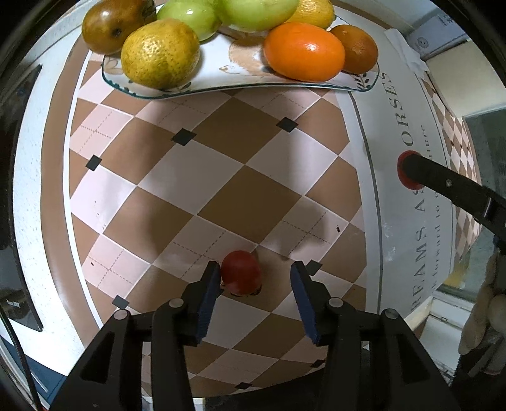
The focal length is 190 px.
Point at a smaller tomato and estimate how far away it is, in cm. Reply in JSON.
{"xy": [241, 277], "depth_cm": 11.5}
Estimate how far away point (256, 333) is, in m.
0.14
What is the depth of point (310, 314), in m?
0.07
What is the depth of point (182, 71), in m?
0.09
